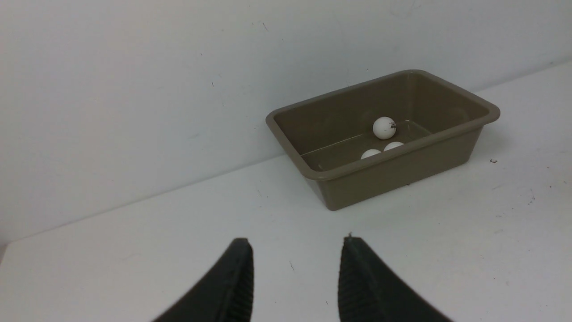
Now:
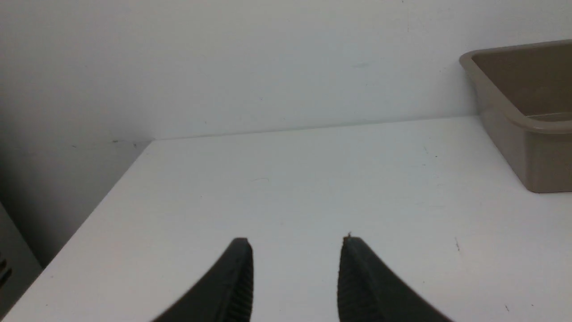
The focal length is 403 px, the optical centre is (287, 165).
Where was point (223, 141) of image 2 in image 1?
[83, 227]
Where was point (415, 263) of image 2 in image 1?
[265, 292]
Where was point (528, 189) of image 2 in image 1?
[329, 209]
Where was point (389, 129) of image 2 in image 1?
[228, 179]
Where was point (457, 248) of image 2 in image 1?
[291, 271]
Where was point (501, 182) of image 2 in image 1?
[312, 208]
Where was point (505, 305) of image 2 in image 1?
[323, 303]
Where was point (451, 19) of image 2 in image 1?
[251, 91]
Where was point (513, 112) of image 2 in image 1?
[303, 166]
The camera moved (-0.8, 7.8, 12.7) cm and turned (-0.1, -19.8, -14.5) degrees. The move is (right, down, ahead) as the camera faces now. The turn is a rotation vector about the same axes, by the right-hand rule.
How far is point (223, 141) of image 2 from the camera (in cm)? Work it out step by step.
Match in image 1: (83, 227)
Lens distortion: small
Corrected for the turn = (83, 227) rotated by (0.1, 19.8, 14.5) degrees = (228, 189)
Shift in y = 189 - 141 = 48 px
Pixels from centre = 189 - 165 = 24 px
Depth = (focal length * move down - pixels from centre * move ahead) / shift = (403 * 7.8 - 24 * 12.7) / 48 = (3143.4 - 304.8) / 48 = 2838.6 / 48 = 59.1 cm
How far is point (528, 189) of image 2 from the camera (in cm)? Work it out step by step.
Match in image 1: (329, 209)
Lens distortion: small
Corrected for the turn = (329, 209) rotated by (0.1, 19.8, 14.5) degrees = (465, 241)
Shift in x = 465 - 528 = -63 px
Pixels from centre = 465 - 287 = 178 px
Depth = (focal length * move right - pixels from centre * move ahead) / shift = (403 * (-0.8) - 178 * 12.7) / (-63) = (-322.4 - 2260.6) / (-63) = -2583 / (-63) = 41.0 cm
